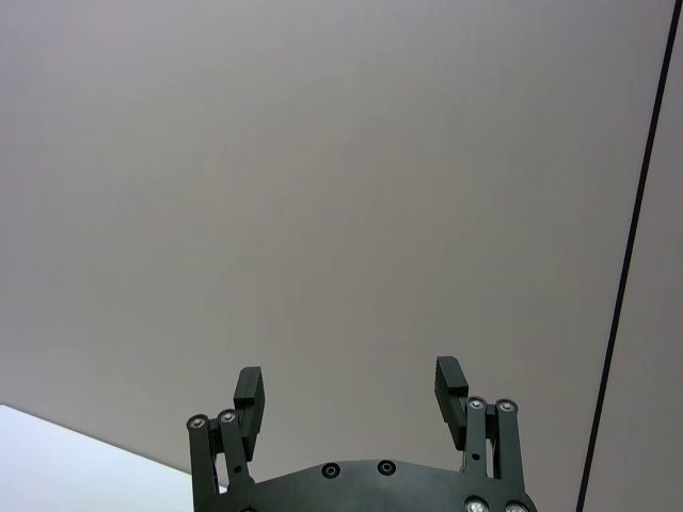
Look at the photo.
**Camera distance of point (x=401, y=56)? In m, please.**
Maybe 0.337 metres.

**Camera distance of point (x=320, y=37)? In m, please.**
Maybe 0.358 metres.

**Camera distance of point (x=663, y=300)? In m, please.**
Maybe 0.285 metres.

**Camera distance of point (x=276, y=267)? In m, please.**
Maybe 0.382 metres.

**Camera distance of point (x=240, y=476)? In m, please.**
Maybe 0.122 metres.

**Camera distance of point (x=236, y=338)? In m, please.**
Maybe 0.398 metres.

